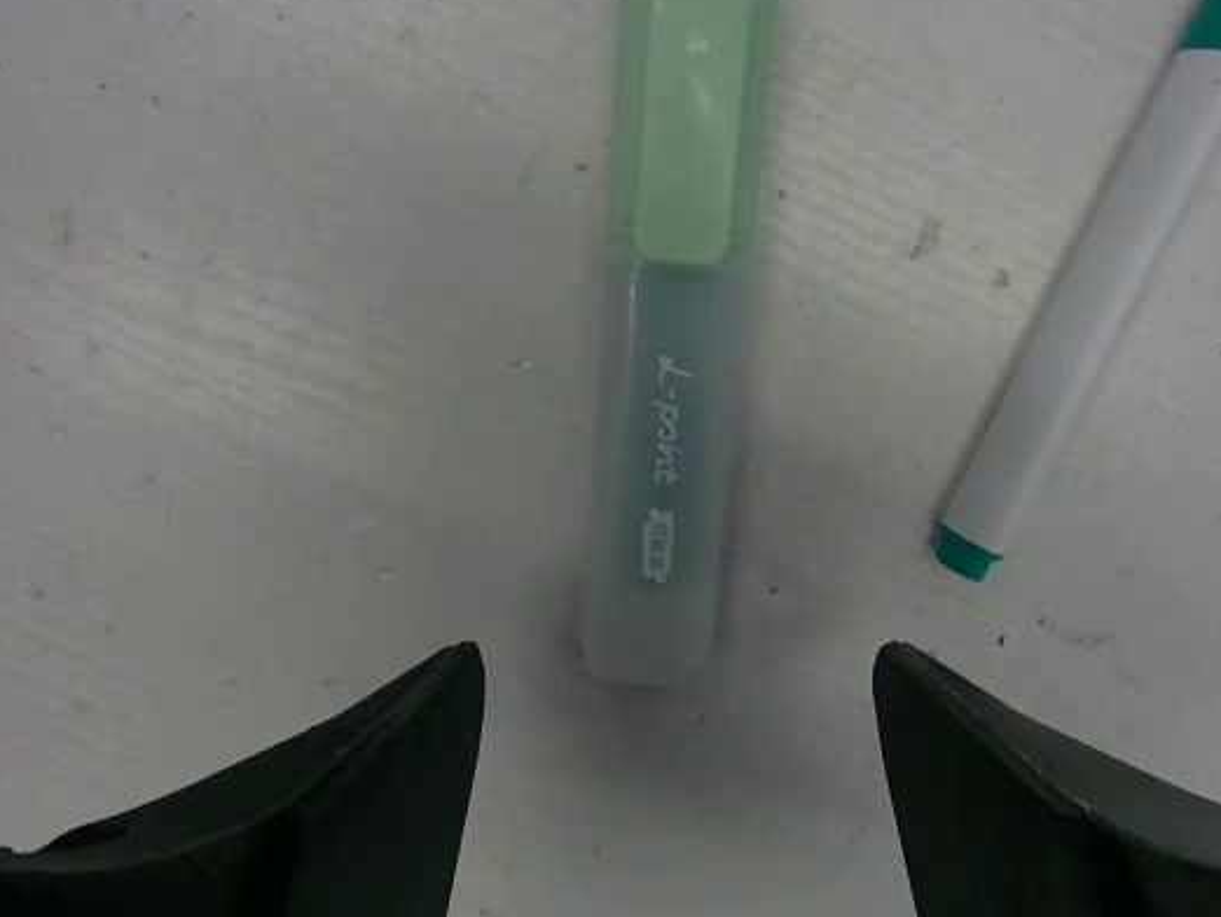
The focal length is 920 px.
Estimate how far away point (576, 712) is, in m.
0.179
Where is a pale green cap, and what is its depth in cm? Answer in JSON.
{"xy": [695, 5], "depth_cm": 13.9}
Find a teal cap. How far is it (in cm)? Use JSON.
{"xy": [955, 553], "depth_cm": 16.5}
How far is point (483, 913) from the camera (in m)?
0.192
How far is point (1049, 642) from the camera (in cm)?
17.8
